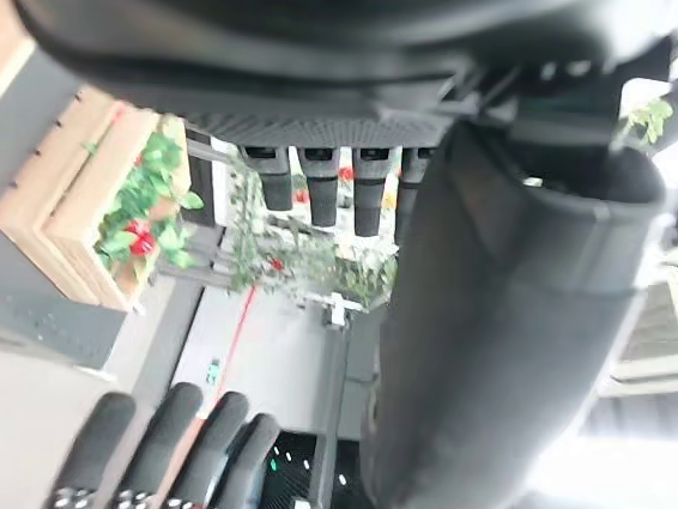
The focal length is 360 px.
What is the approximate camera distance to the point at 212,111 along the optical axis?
0.06m

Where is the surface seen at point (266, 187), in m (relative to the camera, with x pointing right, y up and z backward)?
(-0.031, 0.029, -0.156)

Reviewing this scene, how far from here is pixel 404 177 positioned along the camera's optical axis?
0.13 meters

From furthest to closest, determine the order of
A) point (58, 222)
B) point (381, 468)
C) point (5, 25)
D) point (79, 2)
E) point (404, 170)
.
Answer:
point (58, 222) → point (5, 25) → point (404, 170) → point (381, 468) → point (79, 2)

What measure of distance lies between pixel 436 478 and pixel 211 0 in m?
0.09

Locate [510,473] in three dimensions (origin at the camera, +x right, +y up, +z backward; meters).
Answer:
(0.034, -0.044, -0.072)

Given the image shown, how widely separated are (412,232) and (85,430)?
16.5cm

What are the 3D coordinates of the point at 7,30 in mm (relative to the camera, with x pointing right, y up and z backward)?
(-322, 218, -356)

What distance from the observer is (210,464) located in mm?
169

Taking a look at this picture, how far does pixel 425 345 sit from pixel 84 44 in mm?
70

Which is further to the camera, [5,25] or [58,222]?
[58,222]

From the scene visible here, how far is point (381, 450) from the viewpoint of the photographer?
86 mm

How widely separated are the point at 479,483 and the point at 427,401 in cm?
2.2

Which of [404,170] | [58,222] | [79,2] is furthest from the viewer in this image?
[58,222]

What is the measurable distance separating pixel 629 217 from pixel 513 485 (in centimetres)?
5.9

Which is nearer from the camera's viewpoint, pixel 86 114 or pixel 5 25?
pixel 5 25

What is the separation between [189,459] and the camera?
6.66 inches

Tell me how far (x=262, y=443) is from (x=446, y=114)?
0.18m

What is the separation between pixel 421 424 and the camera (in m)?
0.07

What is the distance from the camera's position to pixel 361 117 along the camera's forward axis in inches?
2.38

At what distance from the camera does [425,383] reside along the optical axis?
2.76 inches

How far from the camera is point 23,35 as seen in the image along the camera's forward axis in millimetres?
360
